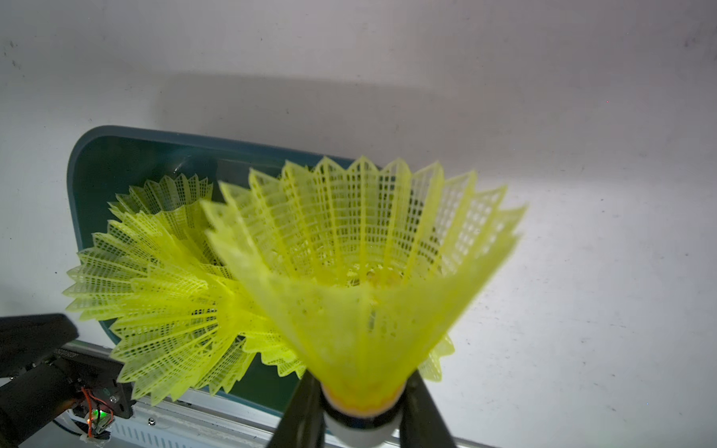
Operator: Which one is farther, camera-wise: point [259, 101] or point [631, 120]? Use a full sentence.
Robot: Out of point [259, 101] and point [631, 120], the one further from the camera is point [259, 101].
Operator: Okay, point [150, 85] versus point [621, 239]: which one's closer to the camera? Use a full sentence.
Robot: In this photo, of point [150, 85] and point [621, 239], the one closer to the camera is point [621, 239].
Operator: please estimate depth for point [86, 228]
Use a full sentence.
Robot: Seen from the camera, point [86, 228] lies at a depth of 0.189 m.
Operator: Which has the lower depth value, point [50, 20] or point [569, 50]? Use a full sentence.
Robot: From the camera's viewpoint, the closer of point [50, 20] and point [569, 50] is point [569, 50].
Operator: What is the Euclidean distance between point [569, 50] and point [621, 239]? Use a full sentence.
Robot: The vector from point [569, 50] to point [621, 239] has a length of 0.110 m.
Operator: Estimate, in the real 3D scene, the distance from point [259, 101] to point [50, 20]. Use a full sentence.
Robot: The segment joining point [259, 101] and point [50, 20] has a length of 0.202 m.
